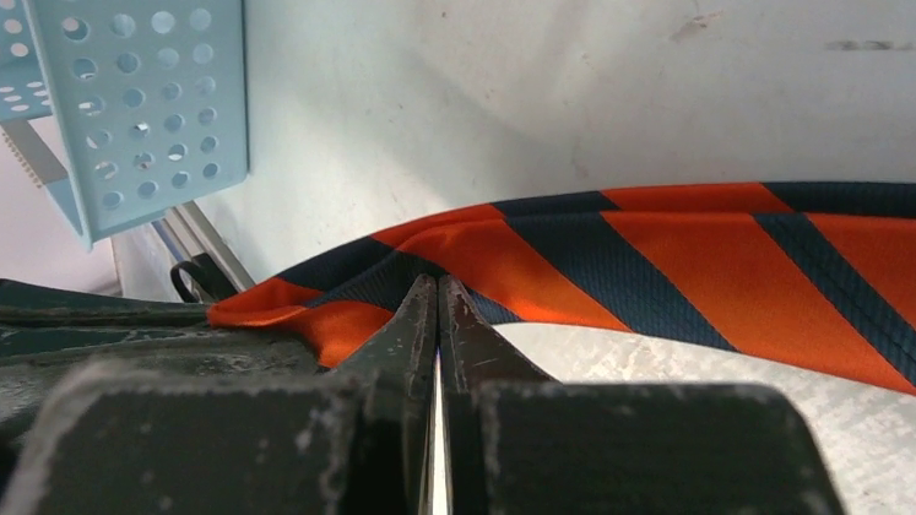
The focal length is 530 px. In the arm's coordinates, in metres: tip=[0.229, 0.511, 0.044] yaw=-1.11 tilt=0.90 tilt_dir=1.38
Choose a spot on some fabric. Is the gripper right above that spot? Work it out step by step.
Fabric: pixel (793, 272)
Where the gripper would land: (510, 249)
Gap right in the picture ≈ 0.078 m
Gap up in the picture ≈ 0.022 m (measured parallel to the ground, though from here the point appears below the landing spot)
Picture right, in the arm's axes = (cos(yaw), sin(yaw)) = (cos(-1.11), sin(-1.11)) = (0.445, -0.896)
Picture up, in the arm's axes = (-sin(yaw), cos(yaw)) = (0.896, 0.445)
Move = gap right · picture right + gap up · picture up = 0.078 · (0.445, -0.896) + 0.022 · (0.896, 0.445) = (0.054, -0.060) m
Goal = tip + move = (0.229, 0.511) + (0.054, -0.060) = (0.283, 0.451) m
Distance to move = √(0.054² + (-0.060)²) = 0.081 m
Lined up (within 0.02 m)? 0.081 ≥ 0.02, so no
